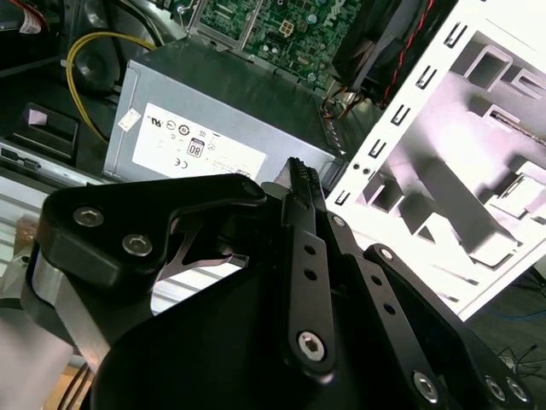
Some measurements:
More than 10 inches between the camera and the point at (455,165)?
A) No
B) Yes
B
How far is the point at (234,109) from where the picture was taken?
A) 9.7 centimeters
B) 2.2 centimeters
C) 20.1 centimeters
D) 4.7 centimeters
C
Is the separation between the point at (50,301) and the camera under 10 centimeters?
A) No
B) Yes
B
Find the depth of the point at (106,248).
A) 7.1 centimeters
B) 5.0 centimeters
A
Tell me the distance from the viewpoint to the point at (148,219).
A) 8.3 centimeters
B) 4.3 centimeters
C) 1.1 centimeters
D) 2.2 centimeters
A
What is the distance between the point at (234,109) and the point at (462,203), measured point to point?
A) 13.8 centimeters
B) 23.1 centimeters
B
